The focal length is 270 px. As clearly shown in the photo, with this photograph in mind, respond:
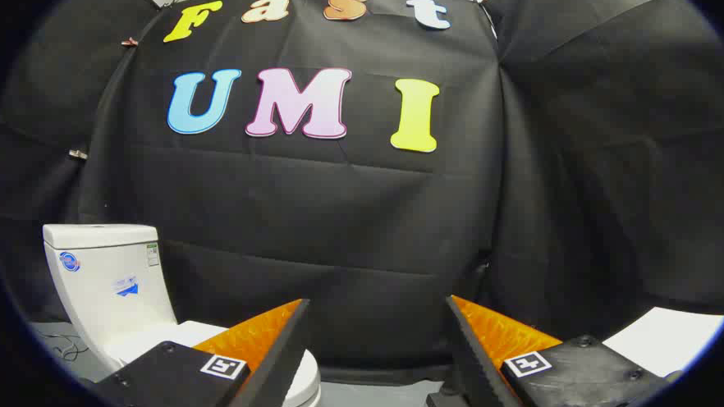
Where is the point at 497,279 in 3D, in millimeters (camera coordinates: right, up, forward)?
(464, -311, 821)

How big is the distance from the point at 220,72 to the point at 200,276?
98.0 cm

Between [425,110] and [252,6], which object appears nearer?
[425,110]

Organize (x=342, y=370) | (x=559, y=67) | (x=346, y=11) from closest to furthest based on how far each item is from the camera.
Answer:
(x=559, y=67)
(x=342, y=370)
(x=346, y=11)

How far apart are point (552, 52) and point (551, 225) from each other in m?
0.649

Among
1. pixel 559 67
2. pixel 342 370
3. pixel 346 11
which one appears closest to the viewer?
pixel 559 67

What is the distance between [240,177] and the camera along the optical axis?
0.887m

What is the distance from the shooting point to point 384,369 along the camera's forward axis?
0.848 metres

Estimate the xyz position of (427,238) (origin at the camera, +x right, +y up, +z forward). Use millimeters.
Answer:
(214, -134, 863)

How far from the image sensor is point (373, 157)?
87.9 cm

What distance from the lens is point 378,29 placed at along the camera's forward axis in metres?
0.955

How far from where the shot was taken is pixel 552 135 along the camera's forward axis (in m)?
0.652

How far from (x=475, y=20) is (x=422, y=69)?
0.557m

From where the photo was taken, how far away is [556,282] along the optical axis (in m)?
0.597

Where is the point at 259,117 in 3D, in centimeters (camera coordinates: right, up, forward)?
(-38.7, 36.1, 90.8)

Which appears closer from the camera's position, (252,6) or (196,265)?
(196,265)

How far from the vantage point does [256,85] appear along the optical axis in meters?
0.930

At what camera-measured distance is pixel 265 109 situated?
91.2 cm

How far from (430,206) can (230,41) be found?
128.4 centimetres

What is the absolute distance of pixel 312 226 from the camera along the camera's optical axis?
2.859 feet

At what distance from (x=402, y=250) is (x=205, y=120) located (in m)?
0.959

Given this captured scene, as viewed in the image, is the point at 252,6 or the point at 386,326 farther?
the point at 252,6

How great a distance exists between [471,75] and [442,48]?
0.660ft
